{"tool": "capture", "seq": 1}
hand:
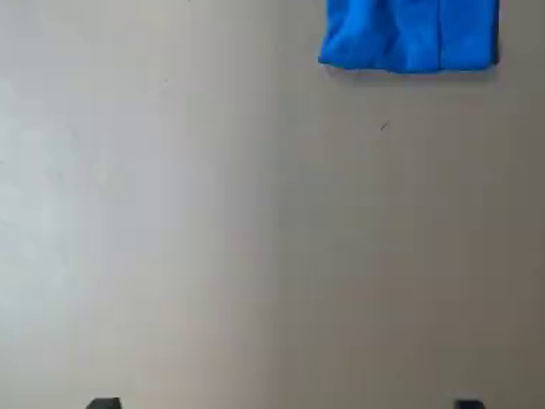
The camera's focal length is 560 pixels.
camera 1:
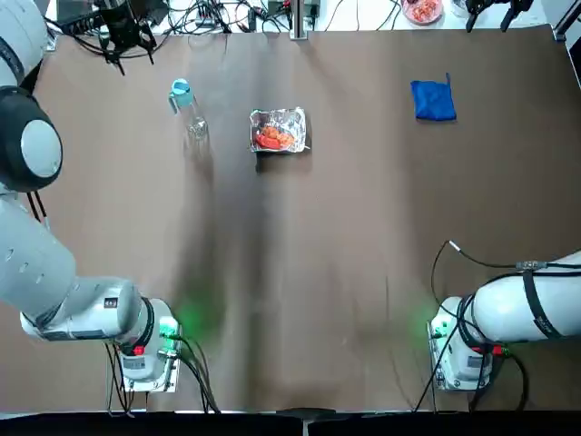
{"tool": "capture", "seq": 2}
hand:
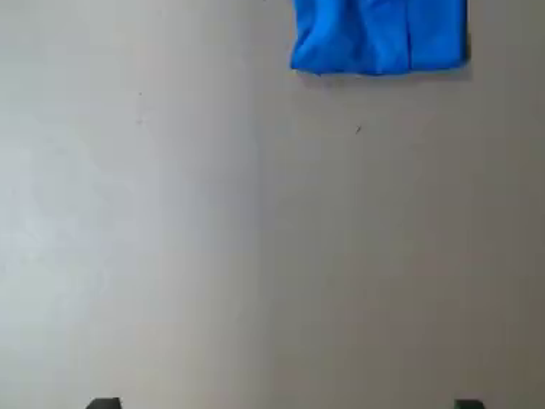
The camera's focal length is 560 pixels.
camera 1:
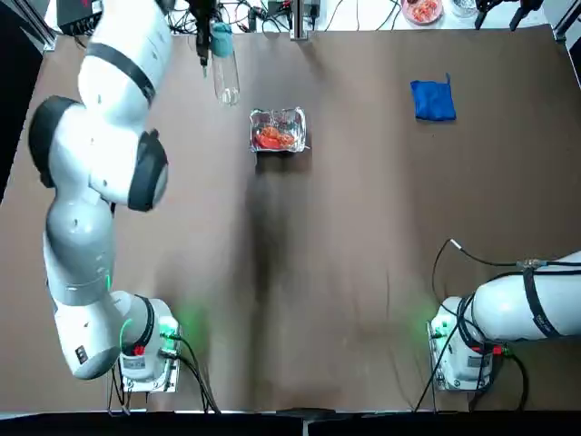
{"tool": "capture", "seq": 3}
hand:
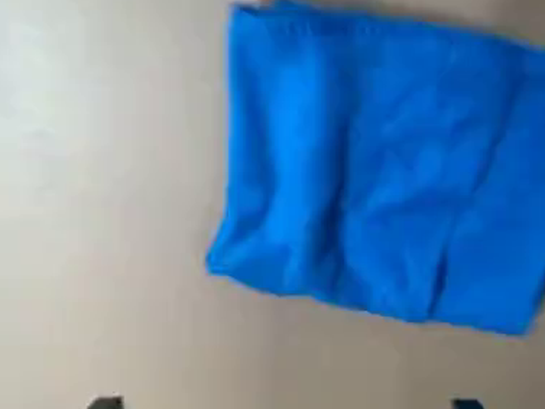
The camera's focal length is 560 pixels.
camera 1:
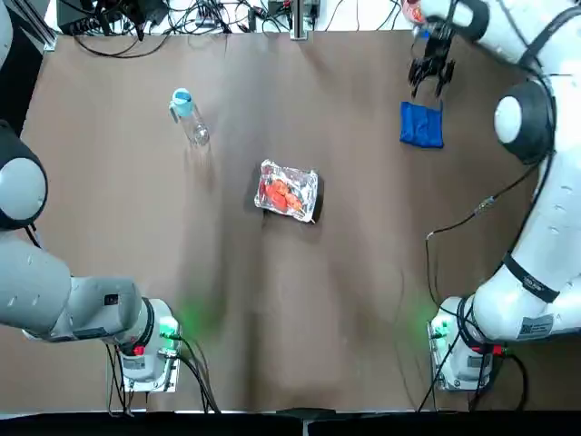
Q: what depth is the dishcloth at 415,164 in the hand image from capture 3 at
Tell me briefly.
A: Looks like 25.3 cm.
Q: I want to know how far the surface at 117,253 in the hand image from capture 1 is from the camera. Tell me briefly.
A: 62.7 cm or so.
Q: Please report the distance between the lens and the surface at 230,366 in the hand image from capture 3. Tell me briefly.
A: It's roughly 35.2 cm from the lens.
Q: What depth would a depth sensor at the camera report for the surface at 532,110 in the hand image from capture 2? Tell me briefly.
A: 54.4 cm, roughly.
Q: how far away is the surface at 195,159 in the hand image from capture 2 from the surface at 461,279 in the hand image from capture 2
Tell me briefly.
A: Roughly 31.2 cm in a straight line.
